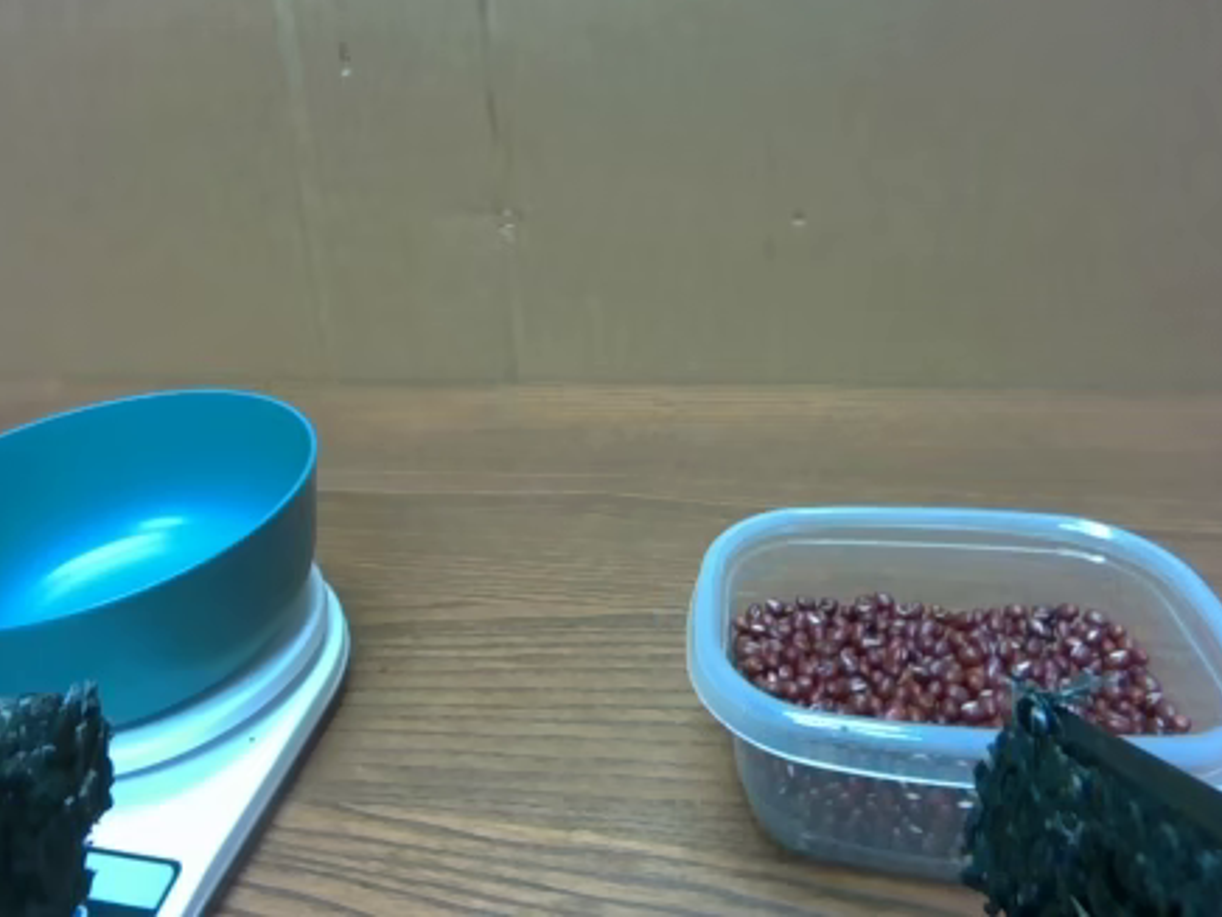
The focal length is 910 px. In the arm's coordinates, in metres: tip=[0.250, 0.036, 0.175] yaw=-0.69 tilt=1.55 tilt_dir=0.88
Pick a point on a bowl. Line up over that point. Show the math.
Bowl: at (93, 553)
Going straight down, the gripper lands: below the picture
Error right in the picture ≈ -0.215 m
Error up in the picture ≈ 0.260 m
Picture right, in the arm's axes = (cos(yaw), sin(yaw)) = (cos(-0.69), sin(-0.69)) = (0.771, -0.637)
Picture up, in the arm's axes = (-sin(yaw), cos(yaw)) = (0.637, 0.771)
Move = error right × picture right + error up × picture up = -0.215 × (0.771, -0.637) + 0.260 × (0.637, 0.771) = (0.000, 0.337) m
Goal = tip + move = (0.250, 0.036) + (0.000, 0.337) = (0.250, 0.373) m
Distance to move = √(0.000² + 0.337²) = 0.337 m
Lined up already (within 0.02 m)? 0.337 ≥ 0.02, so no
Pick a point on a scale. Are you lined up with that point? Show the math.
Scale: at (206, 761)
Going straight down, the gripper lands: below the picture
Error right in the picture ≈ -0.133 m
Error up in the picture ≈ 0.158 m
Picture right, in the arm's axes = (cos(yaw), sin(yaw)) = (cos(-0.69), sin(-0.69)) = (0.771, -0.637)
Picture up, in the arm's axes = (-sin(yaw), cos(yaw)) = (0.637, 0.771)
Move = error right × picture right + error up × picture up = -0.133 × (0.771, -0.637) + 0.158 × (0.637, 0.771) = (-0.002, 0.207) m
Goal = tip + move = (0.250, 0.036) + (-0.002, 0.207) = (0.248, 0.243) m
Distance to move = √((-0.002)² + 0.207²) = 0.207 m
Lined up (within 0.02 m)? 0.207 ≥ 0.02, so no
